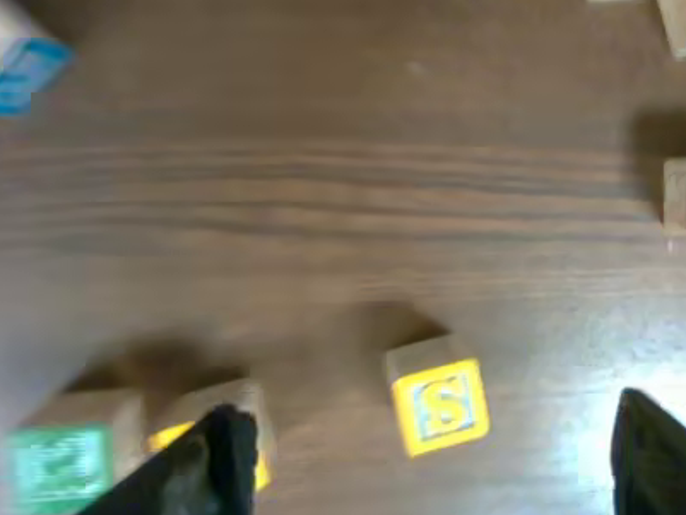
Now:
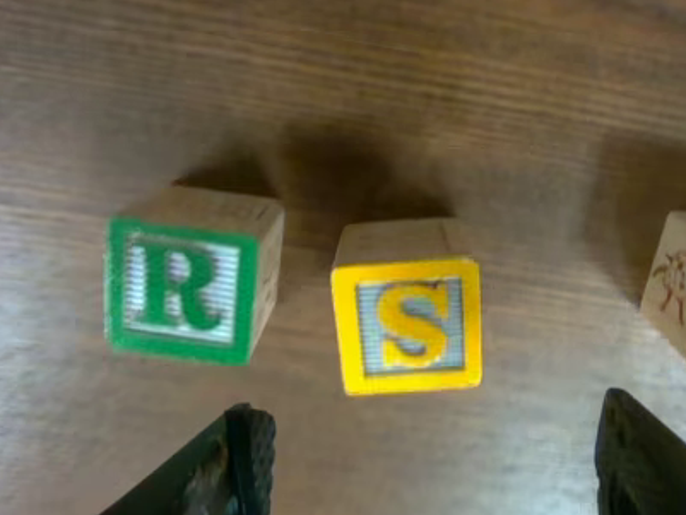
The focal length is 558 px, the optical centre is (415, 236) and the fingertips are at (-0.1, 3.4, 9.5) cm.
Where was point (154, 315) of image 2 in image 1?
[45, 488]
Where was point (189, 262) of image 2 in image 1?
[65, 447]
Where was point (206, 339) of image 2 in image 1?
[82, 495]
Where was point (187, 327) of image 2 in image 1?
[68, 491]
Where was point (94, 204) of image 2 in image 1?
out of view
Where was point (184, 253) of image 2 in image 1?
[62, 442]
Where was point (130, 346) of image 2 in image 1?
[32, 513]
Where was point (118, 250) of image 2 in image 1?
[16, 450]
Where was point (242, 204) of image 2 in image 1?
[102, 399]
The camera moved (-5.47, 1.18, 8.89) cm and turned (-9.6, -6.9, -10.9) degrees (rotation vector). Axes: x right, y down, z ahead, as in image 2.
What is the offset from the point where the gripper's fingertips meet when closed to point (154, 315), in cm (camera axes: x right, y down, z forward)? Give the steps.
Same point in image 1: (45, 488)
Lens distortion: small, but the point shifts too little to triangulate reliably
Depth by eye: about 11.6 cm
Right of the camera = (x - centre x) * depth / focal length = (154 - 415) * 11.6 / 558 = -5.4 cm
Down from the camera = (y - centre y) * depth / focal length = (315 - 236) * 11.6 / 558 = 1.6 cm
Offset = (right, down, depth) - fingertips = (-5.4, 1.6, 11.6) - (-0.1, 3.4, 9.5) = (-5.3, -1.8, 2.1) cm
Would the fingertips close on that exact spot? no
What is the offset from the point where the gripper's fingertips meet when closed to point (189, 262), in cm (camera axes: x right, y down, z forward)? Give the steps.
Same point in image 1: (65, 447)
Lens distortion: too large to triangulate
Depth by eye: about 11.3 cm
Right of the camera = (x - centre x) * depth / focal length = (189 - 415) * 11.3 / 558 = -4.6 cm
Down from the camera = (y - centre y) * depth / focal length = (262 - 236) * 11.3 / 558 = 0.5 cm
Offset = (right, down, depth) - fingertips = (-4.6, 0.5, 11.3) - (-0.1, 3.4, 9.5) = (-4.5, -2.9, 1.8) cm
Would the fingertips close on that exact spot? no
